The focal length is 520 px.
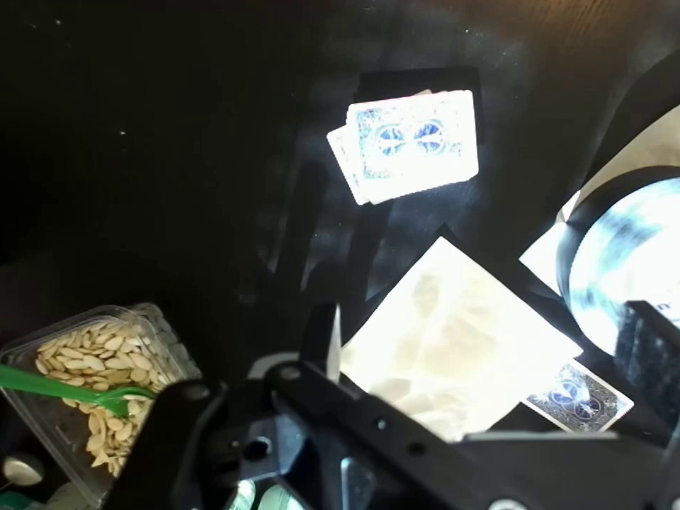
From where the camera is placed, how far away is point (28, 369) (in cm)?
47.6

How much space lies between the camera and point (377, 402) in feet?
0.32

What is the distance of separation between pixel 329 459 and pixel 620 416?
470 mm

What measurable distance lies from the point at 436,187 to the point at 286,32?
0.17 metres

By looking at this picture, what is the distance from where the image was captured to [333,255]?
0.45 meters

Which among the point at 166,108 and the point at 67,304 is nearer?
the point at 166,108

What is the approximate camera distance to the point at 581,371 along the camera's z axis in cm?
45.6

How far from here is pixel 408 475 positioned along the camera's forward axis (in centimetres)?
7.8

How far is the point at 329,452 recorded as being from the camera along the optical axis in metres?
0.09

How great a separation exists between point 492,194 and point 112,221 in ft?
1.07

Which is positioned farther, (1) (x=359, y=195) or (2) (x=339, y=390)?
(1) (x=359, y=195)

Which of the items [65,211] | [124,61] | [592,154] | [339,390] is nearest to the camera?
[339,390]

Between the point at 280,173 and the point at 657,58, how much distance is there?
0.30 meters

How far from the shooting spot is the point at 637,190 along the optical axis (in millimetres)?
350

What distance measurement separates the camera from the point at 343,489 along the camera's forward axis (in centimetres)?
9.7

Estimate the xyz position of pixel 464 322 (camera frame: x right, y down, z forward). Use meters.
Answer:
(0.110, 0.060, 0.452)

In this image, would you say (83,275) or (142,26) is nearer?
(142,26)

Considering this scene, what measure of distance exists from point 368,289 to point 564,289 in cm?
16.3

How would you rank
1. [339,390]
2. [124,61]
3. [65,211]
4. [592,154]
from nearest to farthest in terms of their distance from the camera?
1. [339,390]
2. [592,154]
3. [124,61]
4. [65,211]

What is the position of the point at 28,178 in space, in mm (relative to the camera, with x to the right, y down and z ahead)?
(-263, -65, 466)

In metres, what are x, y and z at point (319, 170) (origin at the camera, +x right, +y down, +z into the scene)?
(-0.016, -0.069, 0.428)

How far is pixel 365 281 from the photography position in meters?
0.46

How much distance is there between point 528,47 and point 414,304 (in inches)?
8.82
